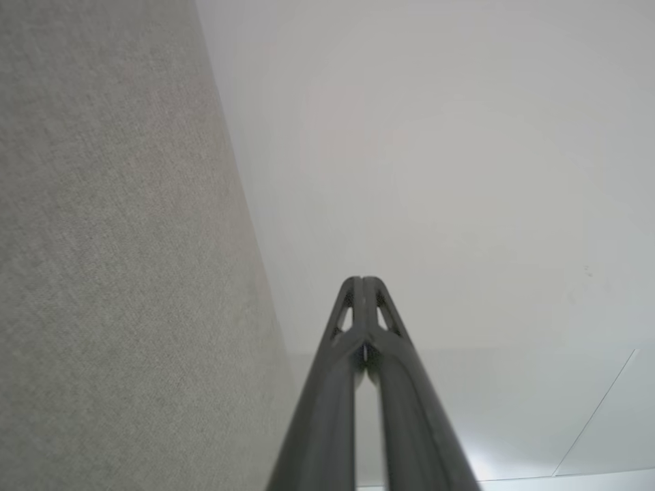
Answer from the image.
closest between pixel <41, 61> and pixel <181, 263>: pixel <41, 61>
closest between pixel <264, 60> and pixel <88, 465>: pixel <88, 465>
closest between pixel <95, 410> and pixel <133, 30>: pixel <95, 410>
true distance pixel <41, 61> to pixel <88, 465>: 20.1 centimetres
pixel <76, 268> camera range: 17.9 centimetres
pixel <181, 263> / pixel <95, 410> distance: 10.6 centimetres
